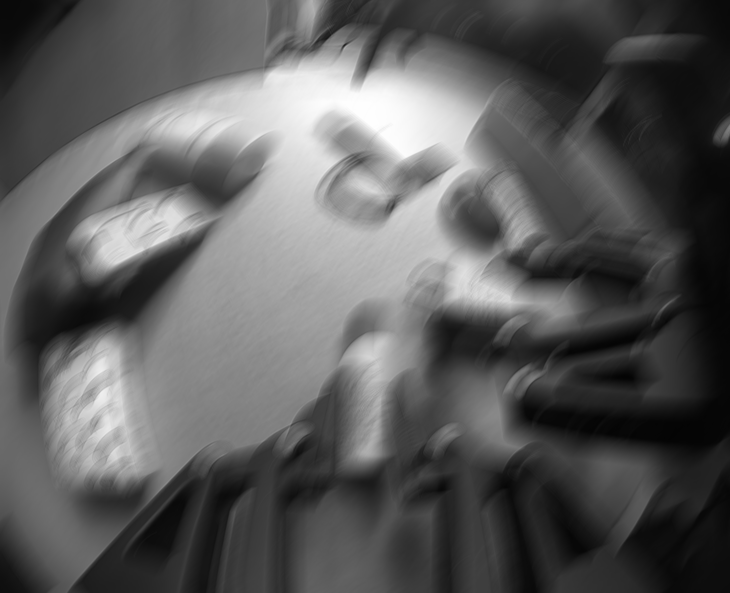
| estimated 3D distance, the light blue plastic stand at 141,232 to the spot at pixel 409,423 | 14 centimetres |
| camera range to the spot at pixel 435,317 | 13 centimetres |
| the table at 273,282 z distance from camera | 14 centimetres |
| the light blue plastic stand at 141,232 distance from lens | 10 centimetres |
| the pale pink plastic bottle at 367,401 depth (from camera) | 11 centimetres |
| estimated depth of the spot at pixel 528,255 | 19 centimetres |
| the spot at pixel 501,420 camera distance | 14 centimetres |
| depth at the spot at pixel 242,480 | 6 centimetres |
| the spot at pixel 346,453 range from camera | 10 centimetres |
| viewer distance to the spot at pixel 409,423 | 9 centimetres |
